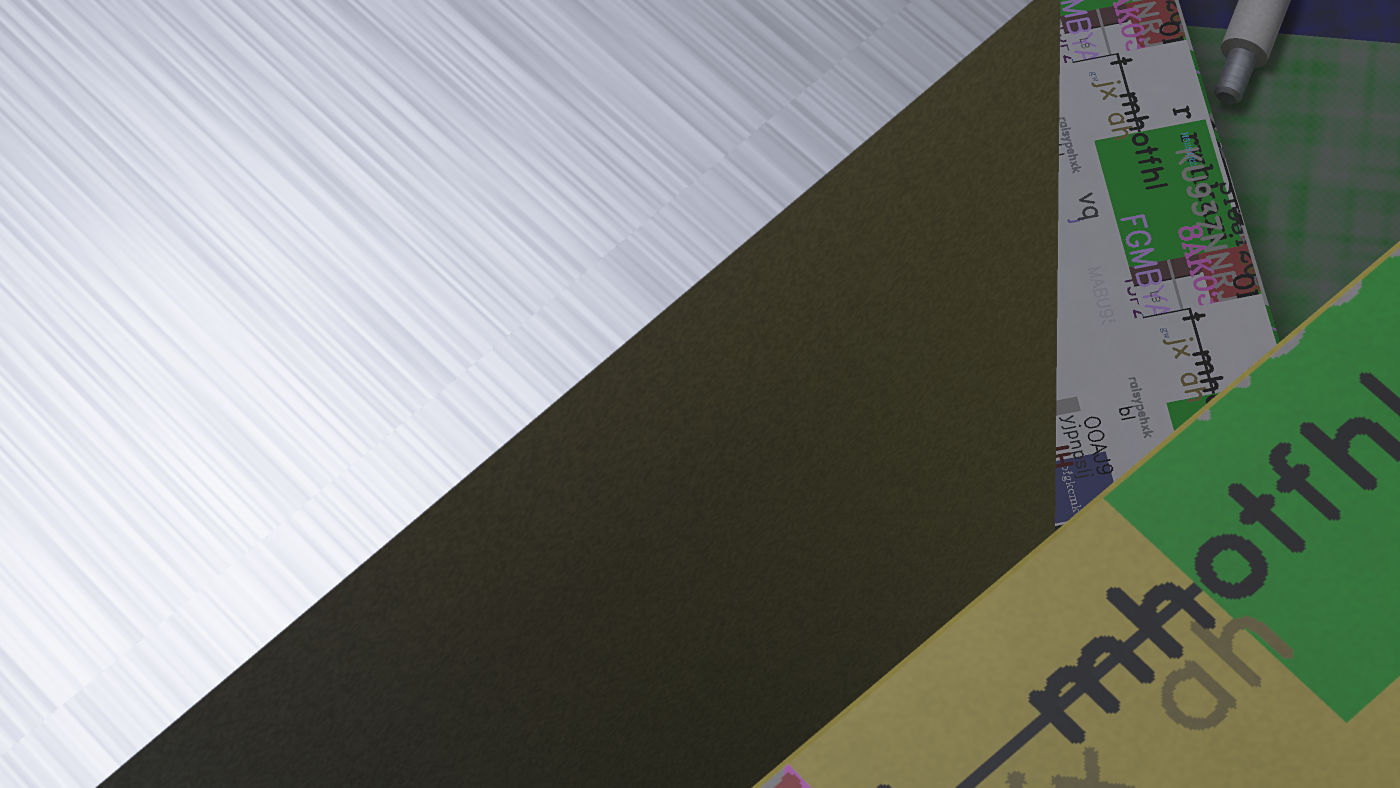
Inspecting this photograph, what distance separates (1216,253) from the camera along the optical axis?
0.637 meters

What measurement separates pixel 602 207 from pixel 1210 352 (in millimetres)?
296

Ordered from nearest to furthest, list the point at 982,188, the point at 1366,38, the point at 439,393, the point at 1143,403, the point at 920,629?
1. the point at 439,393
2. the point at 982,188
3. the point at 920,629
4. the point at 1143,403
5. the point at 1366,38

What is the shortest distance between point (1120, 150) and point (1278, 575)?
0.329 meters

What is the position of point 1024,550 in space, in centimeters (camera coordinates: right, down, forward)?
(4.1, 2.0, 45.9)

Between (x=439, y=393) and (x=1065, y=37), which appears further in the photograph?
(x=1065, y=37)

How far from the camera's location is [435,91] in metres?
0.357

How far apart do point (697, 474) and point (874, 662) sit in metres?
0.082

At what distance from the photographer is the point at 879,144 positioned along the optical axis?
1.155ft

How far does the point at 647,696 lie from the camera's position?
401 millimetres

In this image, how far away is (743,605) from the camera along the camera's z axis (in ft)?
1.325

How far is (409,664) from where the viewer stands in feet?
1.156

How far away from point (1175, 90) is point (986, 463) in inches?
9.44

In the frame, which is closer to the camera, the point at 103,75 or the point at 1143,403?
the point at 103,75

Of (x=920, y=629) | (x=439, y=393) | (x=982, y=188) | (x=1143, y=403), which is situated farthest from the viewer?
(x=1143, y=403)

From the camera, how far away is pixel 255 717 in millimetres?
336

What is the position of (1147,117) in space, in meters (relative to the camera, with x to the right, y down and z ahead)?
(0.081, -0.050, 0.652)

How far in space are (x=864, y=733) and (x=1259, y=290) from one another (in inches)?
12.78

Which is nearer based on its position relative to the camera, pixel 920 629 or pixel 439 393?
pixel 439 393

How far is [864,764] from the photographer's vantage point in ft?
1.056

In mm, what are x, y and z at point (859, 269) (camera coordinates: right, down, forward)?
(16, -13, 368)

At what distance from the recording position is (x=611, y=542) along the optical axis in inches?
14.47

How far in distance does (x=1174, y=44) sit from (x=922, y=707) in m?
0.355
